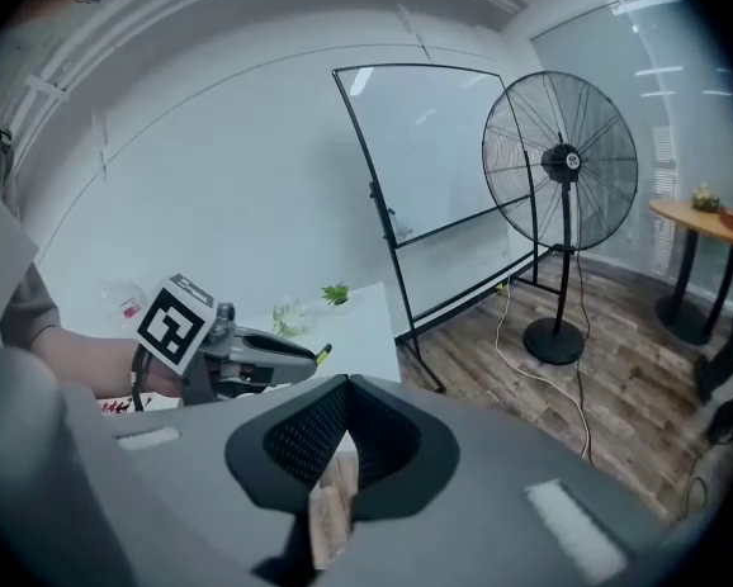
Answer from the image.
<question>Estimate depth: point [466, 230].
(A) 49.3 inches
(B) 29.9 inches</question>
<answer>(A) 49.3 inches</answer>
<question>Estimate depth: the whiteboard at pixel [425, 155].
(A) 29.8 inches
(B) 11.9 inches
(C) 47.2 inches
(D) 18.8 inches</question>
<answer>(A) 29.8 inches</answer>
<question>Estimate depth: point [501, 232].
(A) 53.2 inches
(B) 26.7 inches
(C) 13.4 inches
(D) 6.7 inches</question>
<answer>(A) 53.2 inches</answer>
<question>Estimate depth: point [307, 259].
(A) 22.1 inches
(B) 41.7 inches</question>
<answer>(B) 41.7 inches</answer>
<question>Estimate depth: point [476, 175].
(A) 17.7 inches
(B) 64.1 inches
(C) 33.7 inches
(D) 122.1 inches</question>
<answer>(C) 33.7 inches</answer>
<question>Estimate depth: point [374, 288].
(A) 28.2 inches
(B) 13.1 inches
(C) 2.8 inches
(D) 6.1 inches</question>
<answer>(A) 28.2 inches</answer>
